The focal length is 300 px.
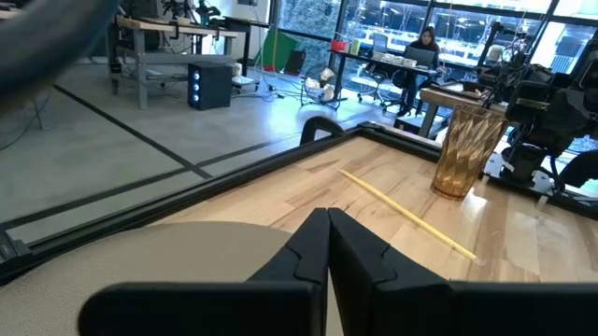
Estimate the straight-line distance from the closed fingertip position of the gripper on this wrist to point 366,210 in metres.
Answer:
0.365

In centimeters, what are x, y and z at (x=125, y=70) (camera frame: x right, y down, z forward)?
(-189.4, -108.7, 324.2)

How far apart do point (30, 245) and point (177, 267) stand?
0.133 m

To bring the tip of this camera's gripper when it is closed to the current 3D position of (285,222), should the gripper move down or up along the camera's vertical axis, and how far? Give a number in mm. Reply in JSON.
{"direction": "down", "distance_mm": 49}

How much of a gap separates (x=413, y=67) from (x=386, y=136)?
10.378ft

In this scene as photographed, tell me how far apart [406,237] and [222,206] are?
0.254 m

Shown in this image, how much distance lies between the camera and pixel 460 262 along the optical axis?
38.3 centimetres

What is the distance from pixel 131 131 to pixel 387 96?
3.352m

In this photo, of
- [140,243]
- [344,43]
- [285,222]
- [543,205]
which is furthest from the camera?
[344,43]

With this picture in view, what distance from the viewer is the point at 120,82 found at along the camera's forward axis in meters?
3.483

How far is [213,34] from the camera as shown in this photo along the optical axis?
3.336 m

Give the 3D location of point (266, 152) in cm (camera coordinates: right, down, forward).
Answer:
(-30.0, -16.1, 265.7)

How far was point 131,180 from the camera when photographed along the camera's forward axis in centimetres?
191.4

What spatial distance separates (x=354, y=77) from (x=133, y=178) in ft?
11.498

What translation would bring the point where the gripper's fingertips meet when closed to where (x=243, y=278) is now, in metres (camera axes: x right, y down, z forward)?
(-0.067, 0.087, 0.189)

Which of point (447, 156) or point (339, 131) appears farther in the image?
point (339, 131)

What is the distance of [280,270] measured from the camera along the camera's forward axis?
0.063m

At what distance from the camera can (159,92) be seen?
369.6cm

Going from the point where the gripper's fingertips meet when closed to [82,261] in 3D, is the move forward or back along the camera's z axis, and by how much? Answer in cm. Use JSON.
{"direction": "forward", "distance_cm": 17.1}

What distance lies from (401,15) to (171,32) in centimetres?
294.5

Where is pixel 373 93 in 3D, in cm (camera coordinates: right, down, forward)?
(107.7, -115.2, 451.1)

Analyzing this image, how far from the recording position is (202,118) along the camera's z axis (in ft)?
10.415

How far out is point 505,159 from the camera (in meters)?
0.667

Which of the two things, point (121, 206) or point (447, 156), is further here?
point (121, 206)

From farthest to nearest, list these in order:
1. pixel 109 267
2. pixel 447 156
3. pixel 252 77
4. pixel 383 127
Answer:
pixel 252 77
pixel 383 127
pixel 447 156
pixel 109 267

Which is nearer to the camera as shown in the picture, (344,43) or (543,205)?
(543,205)

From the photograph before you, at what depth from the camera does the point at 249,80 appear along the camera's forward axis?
170.73 inches
